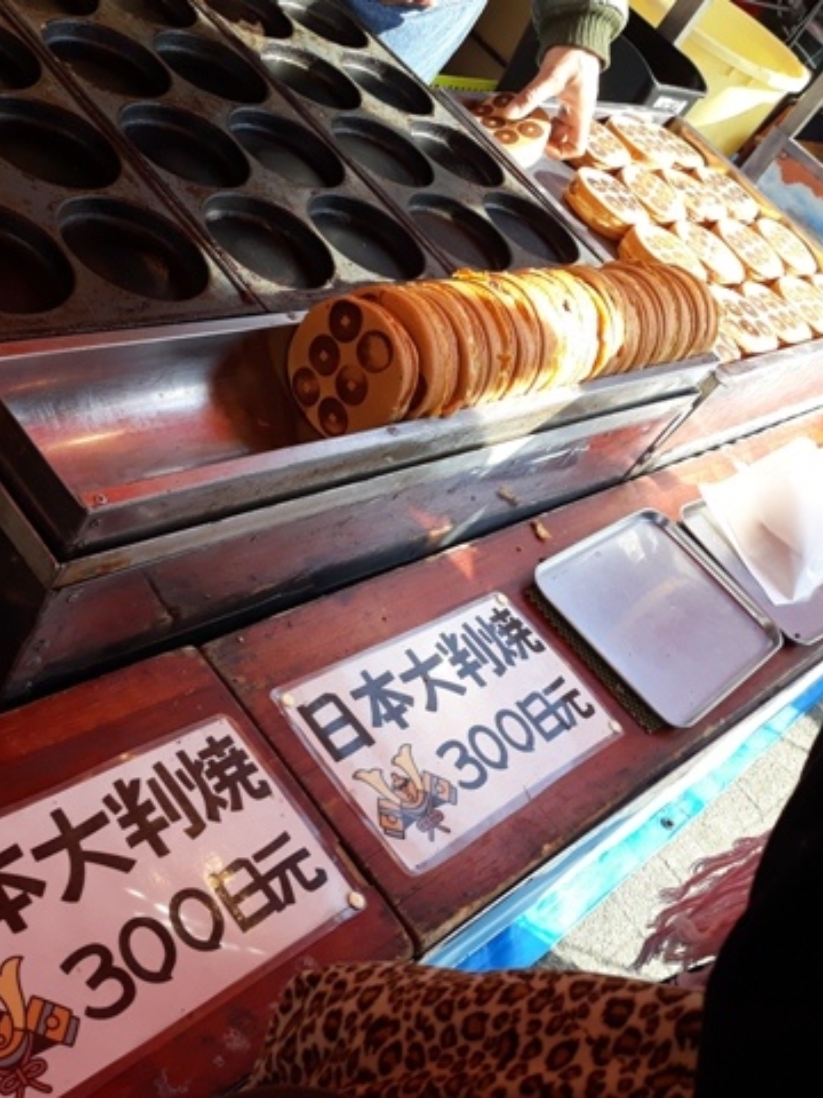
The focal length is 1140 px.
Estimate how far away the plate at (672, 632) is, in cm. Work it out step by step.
Edges: (584, 538), (735, 690)
True span: about 20.4 cm
Apparent span = sqrt((735 - 584)^2 + (690 - 538)^2) = 214 px
Depth = focal length * true span / apparent span = 1140 * 20.4 / 214 = 108.7 cm
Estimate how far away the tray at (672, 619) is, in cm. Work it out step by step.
Edges: (581, 540), (733, 692)
True span: about 20.4 cm
Apparent span = sqrt((733 - 581)^2 + (692 - 540)^2) = 215 px
Depth = focal length * true span / apparent span = 1140 * 20.4 / 215 = 108.2 cm
